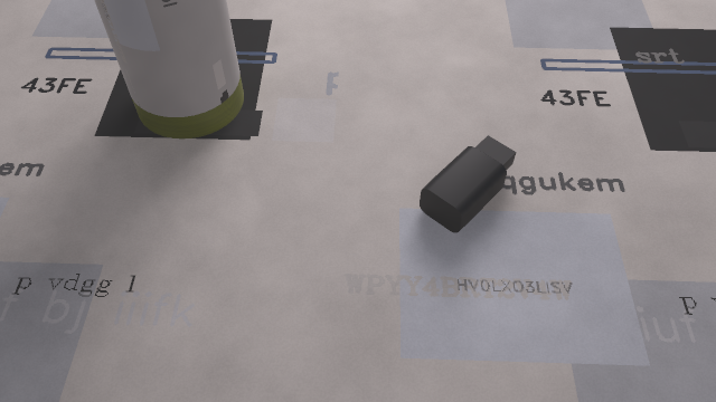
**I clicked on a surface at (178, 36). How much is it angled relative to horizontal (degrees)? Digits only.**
90

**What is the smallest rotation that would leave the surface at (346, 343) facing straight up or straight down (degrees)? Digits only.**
0

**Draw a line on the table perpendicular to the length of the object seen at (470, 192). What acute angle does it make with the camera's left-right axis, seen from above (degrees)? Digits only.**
42

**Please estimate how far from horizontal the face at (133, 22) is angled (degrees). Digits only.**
90

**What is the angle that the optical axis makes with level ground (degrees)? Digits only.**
53

